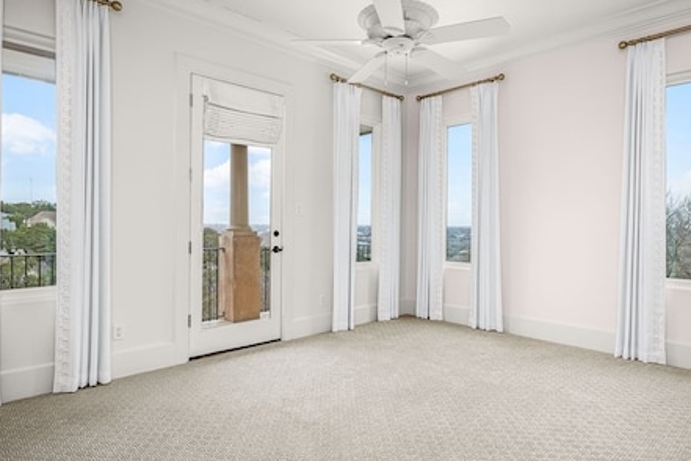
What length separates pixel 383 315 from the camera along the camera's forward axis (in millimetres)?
5466

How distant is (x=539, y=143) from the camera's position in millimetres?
4594

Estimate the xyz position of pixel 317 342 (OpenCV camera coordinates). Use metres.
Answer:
(-0.26, 1.07, 4.56)

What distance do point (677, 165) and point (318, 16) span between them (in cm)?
328

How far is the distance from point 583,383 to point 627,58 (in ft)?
8.95

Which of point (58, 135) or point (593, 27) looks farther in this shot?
point (593, 27)

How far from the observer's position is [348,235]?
5.03m

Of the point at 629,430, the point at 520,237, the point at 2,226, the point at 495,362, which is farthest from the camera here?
the point at 520,237

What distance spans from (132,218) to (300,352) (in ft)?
5.82

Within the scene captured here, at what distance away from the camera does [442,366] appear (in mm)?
3774

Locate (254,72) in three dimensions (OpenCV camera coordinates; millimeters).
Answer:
(-824, -1443, 4354)

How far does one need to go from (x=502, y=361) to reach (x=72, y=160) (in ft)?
11.6

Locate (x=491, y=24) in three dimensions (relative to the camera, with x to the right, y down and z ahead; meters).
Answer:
(0.80, -1.13, 2.54)

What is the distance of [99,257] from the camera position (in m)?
3.38

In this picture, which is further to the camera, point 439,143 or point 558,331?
point 439,143

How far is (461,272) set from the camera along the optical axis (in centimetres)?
538

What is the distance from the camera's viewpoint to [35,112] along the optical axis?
3297mm

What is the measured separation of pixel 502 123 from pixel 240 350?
11.3ft

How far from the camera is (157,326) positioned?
12.4 ft

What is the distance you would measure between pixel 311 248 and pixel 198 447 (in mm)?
2610

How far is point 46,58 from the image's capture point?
3326 mm

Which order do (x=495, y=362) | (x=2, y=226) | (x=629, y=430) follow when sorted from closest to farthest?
1. (x=629, y=430)
2. (x=2, y=226)
3. (x=495, y=362)

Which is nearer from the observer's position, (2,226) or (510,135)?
(2,226)
